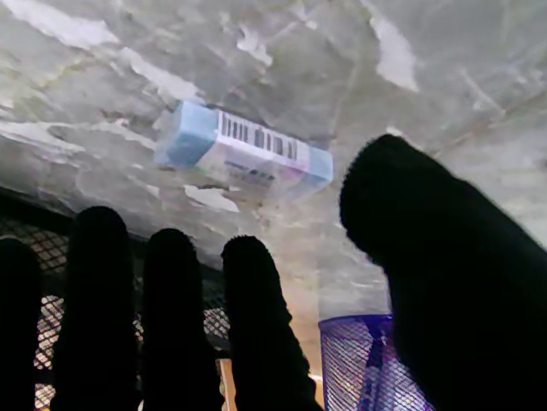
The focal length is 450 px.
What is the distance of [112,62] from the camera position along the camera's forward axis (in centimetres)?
10.3

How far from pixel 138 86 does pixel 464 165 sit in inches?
4.04

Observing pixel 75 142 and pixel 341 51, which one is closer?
pixel 341 51

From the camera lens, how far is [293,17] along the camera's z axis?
9.4cm

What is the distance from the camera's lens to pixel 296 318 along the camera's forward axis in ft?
1.18

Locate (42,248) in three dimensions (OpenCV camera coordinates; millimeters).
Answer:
(-99, 18, 179)

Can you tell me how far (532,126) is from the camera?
0.13 m

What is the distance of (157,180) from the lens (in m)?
0.16

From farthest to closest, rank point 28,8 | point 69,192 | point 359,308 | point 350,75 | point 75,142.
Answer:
point 359,308 → point 69,192 → point 75,142 → point 350,75 → point 28,8

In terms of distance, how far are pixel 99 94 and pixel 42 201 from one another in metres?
0.08

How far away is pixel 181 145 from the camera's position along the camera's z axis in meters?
0.12

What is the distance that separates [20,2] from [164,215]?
10.8 cm

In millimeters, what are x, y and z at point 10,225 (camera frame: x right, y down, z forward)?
(-106, 8, 166)

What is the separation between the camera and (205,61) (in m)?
0.10

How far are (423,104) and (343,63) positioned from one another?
0.03 meters

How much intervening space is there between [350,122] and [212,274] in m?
0.13

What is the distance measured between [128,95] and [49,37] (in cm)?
2.5

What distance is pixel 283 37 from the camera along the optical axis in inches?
3.90

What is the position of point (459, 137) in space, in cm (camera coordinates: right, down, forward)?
(5.1, -1.9, 13.6)

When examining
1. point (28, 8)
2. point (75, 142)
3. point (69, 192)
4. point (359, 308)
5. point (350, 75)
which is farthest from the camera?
point (359, 308)

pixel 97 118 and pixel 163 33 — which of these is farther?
pixel 97 118

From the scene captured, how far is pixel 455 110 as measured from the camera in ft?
0.41

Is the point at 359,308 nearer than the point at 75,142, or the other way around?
the point at 75,142
